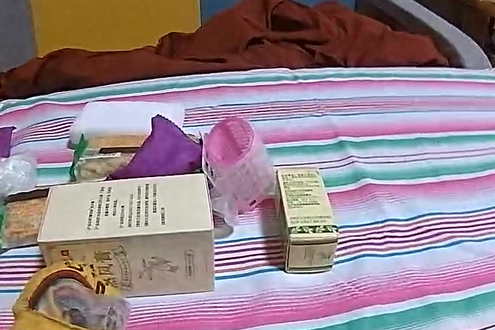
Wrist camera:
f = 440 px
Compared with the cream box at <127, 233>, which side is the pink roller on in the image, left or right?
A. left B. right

B

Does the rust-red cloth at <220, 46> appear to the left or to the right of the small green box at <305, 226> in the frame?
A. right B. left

B

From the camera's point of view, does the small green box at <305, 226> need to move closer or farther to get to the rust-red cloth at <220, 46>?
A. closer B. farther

B

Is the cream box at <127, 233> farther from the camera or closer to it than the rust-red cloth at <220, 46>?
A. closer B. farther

A

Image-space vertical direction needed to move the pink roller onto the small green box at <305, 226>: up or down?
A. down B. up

A

